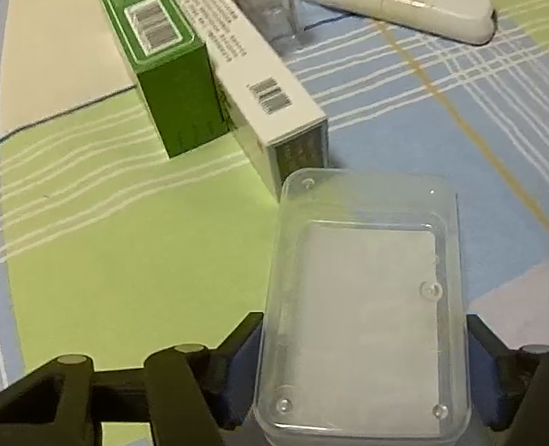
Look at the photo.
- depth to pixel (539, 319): 18.1 cm.
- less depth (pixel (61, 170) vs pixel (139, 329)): Pixel (139, 329).
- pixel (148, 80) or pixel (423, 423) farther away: Pixel (148, 80).
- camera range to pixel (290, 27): 27.0 cm.
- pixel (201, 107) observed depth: 22.4 cm.
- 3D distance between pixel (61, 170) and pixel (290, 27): 13.7 cm.
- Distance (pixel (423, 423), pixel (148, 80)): 15.5 cm.
